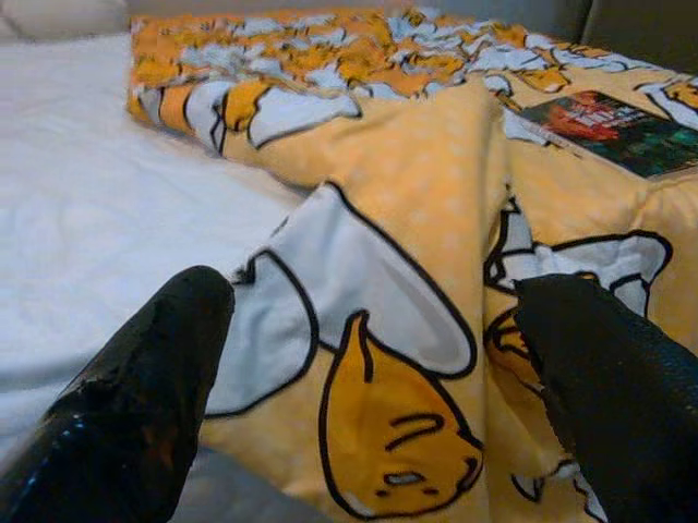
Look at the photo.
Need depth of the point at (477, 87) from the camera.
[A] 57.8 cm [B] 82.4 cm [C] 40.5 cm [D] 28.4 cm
C
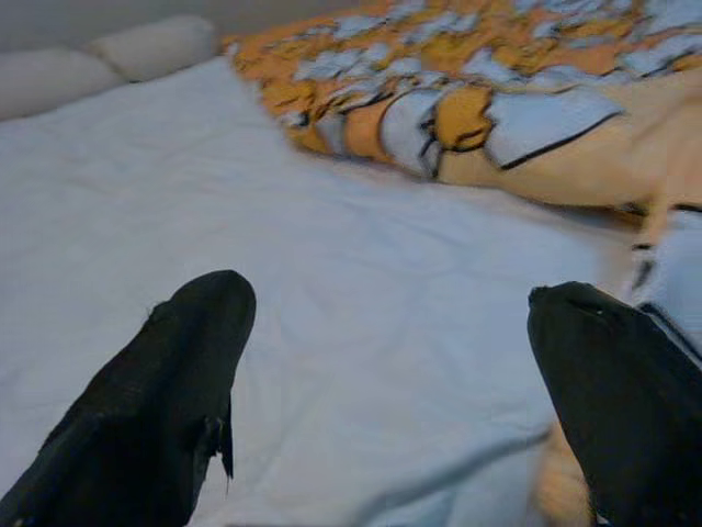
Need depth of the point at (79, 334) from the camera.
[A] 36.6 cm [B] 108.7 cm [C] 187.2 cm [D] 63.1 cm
A
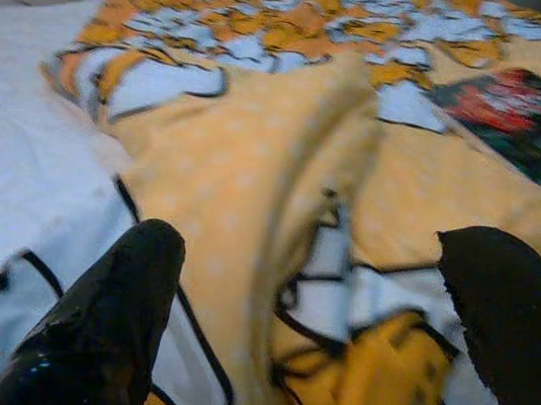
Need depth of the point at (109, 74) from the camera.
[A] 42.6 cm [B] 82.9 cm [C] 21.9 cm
A
